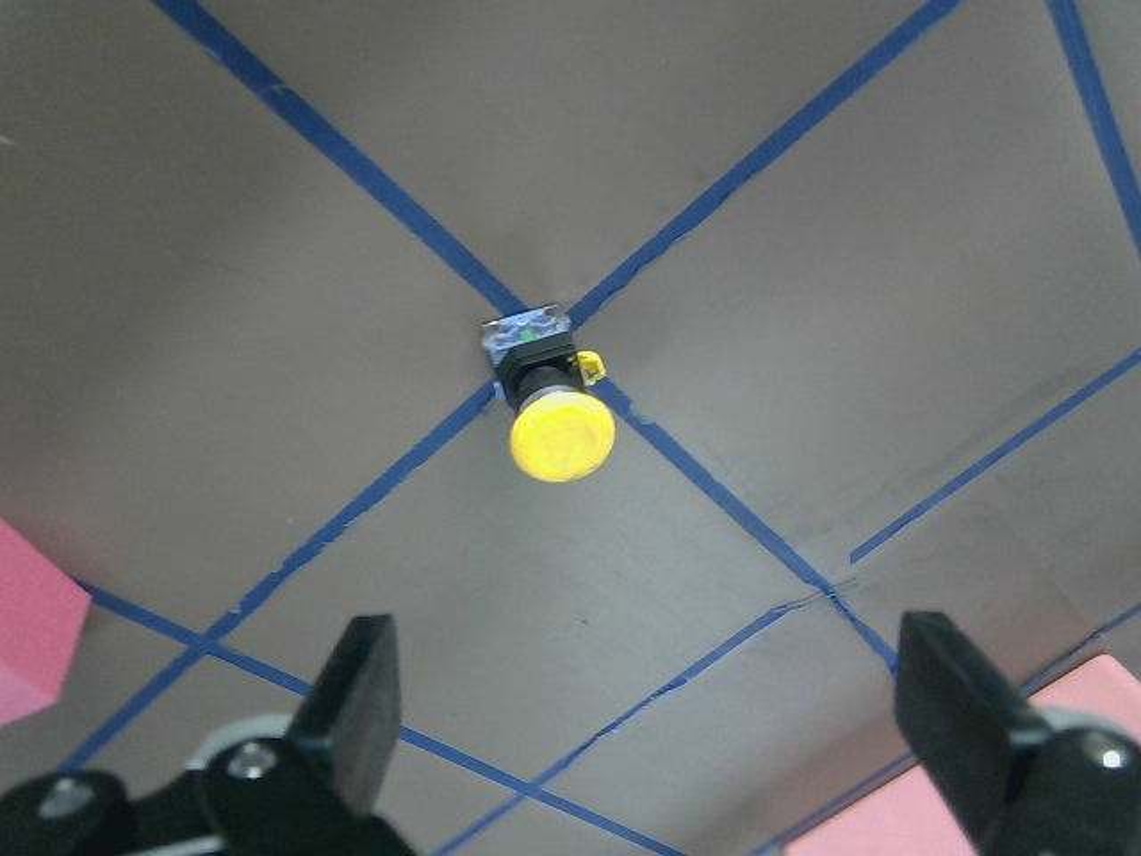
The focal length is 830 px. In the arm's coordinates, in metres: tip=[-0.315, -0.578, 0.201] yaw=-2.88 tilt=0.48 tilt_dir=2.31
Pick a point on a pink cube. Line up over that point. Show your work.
Pink cube: at (41, 601)
Going straight down, the gripper lands at: (499, 224)
Offset right in the picture: about -0.209 m
Offset up in the picture: about -0.136 m
Picture right, in the arm's axes = (cos(yaw), sin(yaw)) = (cos(-2.88), sin(-2.88)) = (-0.966, -0.259)
Picture up, in the arm's axes = (-sin(yaw), cos(yaw)) = (0.259, -0.966)
Move = offset right * picture right + offset up * picture up = -0.209 * (-0.966, -0.259) + (-0.136) * (0.259, -0.966) = (0.167, 0.186) m
Target = tip + move = (-0.315, -0.578) + (0.167, 0.186) = (-0.148, -0.392) m
Distance to move = sqrt(0.167^2 + 0.186^2) = 0.250 m
Lined up already (within 0.02 m)? 0.250 >= 0.02, so no
